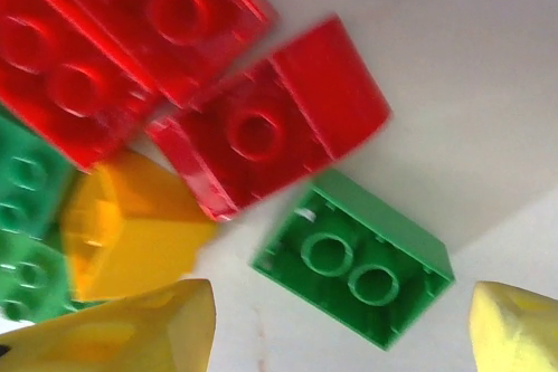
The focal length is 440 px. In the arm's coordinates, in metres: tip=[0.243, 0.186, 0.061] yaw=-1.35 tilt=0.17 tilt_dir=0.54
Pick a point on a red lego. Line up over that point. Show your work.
Red lego: pixel (287, 116)
Going straight down, the gripper lands at: (348, 236)
Error right in the image ≈ -0.015 m
Error up in the image ≈ 0.034 m
Image right, in the arm's axes = (cos(yaw), sin(yaw)) = (cos(-1.35), sin(-1.35)) = (0.219, -0.976)
Image up, in the arm's axes = (-sin(yaw), cos(yaw)) = (0.976, 0.219)
Move = error right × image right + error up × image up = -0.015 × (0.219, -0.976) + 0.034 × (0.976, 0.219) = (0.030, 0.022) m
New position = tip + move = (0.243, 0.186) + (0.030, 0.022) = (0.273, 0.208) m
Distance to move = √(0.030² + 0.022²) = 0.037 m
Lined up to begin with (within 0.02 m)? 0.037 ≥ 0.02, so no
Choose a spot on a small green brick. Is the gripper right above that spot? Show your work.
Small green brick: pixel (24, 275)
Going straight down, the gripper lands at: (348, 236)
Error right in the image ≈ -0.097 m
Error up in the image ≈ -0.016 m
Image right, in the arm's axes = (cos(yaw), sin(yaw)) = (cos(-1.35), sin(-1.35)) = (0.219, -0.976)
Image up, in the arm's axes = (-sin(yaw), cos(yaw)) = (0.976, 0.219)
Move = error right × image right + error up × image up = -0.097 × (0.219, -0.976) + (-0.016) × (0.976, 0.219) = (-0.037, 0.091) m
New position = tip + move = (0.243, 0.186) + (-0.037, 0.091) = (0.206, 0.277) m
Distance to move = √((-0.037)² + 0.091²) = 0.098 m
Lined up (within 0.02 m)? 0.098 ≥ 0.02, so no
